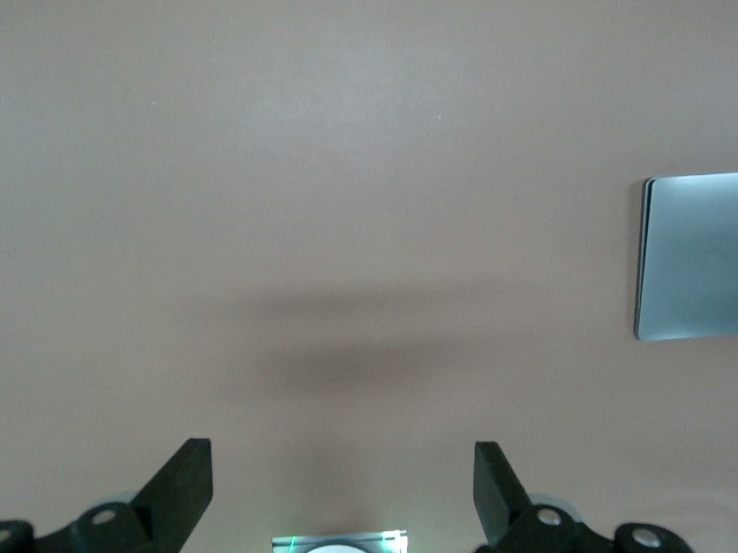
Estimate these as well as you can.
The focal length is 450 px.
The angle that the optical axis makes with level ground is 78°.
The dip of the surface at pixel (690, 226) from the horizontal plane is 0°.
